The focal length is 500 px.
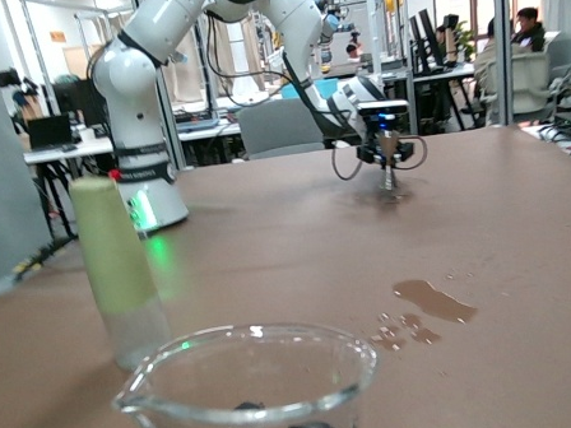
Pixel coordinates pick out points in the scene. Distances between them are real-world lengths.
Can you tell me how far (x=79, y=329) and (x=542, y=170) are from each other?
1.01 meters

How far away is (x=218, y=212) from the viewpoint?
48.37 inches

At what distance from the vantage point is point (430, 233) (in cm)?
86.7

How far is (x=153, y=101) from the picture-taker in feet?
3.60

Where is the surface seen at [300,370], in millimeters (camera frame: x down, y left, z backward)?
(42, -4, -131)

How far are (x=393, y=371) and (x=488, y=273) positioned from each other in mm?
257

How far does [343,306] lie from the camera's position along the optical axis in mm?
675

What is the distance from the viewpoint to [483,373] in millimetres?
491

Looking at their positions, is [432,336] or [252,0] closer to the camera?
[432,336]

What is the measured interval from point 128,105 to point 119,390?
26.04 inches

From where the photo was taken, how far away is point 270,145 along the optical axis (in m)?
2.67

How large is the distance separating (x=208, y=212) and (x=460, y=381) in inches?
33.89

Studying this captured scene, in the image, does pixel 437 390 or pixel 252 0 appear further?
pixel 252 0

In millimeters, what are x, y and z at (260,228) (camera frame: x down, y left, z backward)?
(32, 51, -1054)

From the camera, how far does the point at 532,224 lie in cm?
82.7

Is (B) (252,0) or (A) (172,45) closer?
(A) (172,45)

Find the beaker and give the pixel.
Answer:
(249, 399)

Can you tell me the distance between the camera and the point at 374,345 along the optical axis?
571 mm
